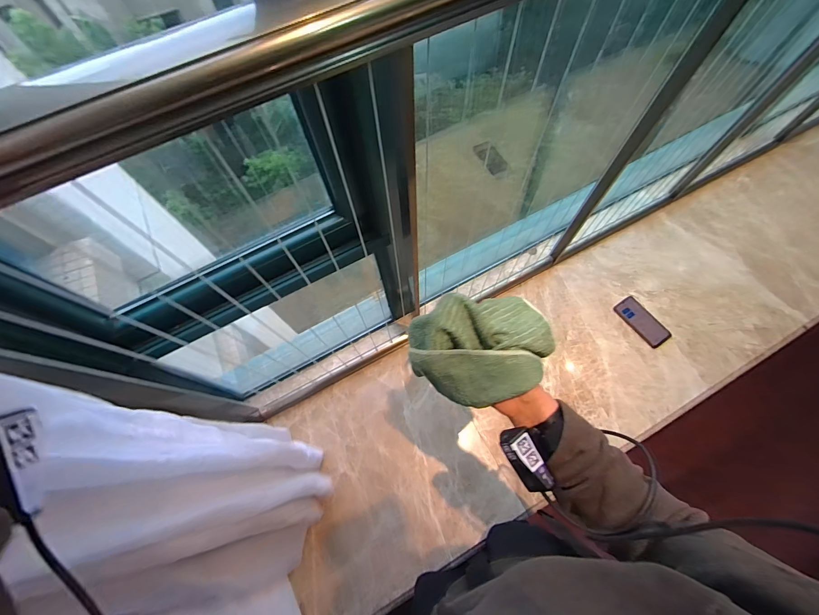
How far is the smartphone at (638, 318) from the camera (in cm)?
105.4
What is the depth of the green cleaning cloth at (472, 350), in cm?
44.3
